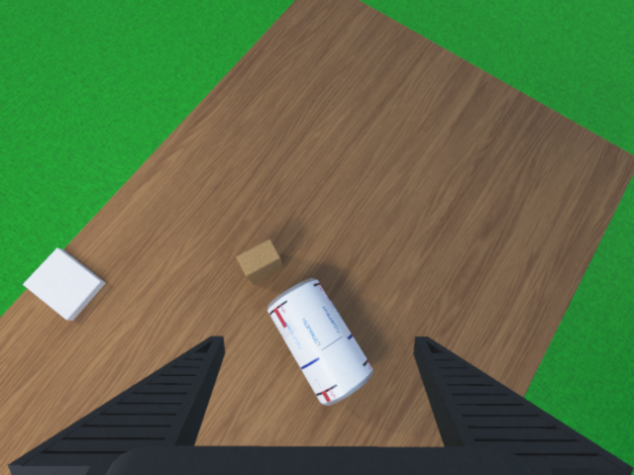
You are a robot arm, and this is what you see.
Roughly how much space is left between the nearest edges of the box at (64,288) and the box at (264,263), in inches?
7 in
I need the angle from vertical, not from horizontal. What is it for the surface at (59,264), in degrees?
90 degrees
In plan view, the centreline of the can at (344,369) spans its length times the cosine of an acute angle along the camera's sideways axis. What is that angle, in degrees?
58 degrees
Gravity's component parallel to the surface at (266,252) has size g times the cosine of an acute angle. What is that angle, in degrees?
90 degrees
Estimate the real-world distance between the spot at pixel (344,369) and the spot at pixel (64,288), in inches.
13 in
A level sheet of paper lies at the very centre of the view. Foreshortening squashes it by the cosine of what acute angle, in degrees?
16 degrees
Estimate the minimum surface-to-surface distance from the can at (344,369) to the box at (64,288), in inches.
8 in
